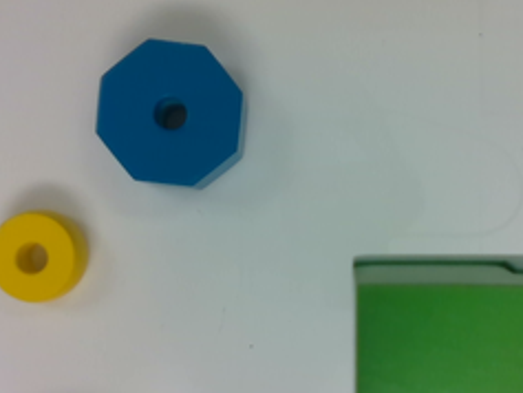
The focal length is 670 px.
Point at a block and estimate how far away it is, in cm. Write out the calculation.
Location: (171, 104)
Opposite edges: (100, 106), (241, 119)
Size in pixels = √((241 - 100)² + (119 - 106)²) = 142 px
True size ≈ 6.9 cm
Distance = focal length · true size / size in pixels = 670 · 6.9 / 142 = 32.6 cm
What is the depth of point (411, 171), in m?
0.37
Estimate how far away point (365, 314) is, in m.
0.11
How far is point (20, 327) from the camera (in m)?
0.36
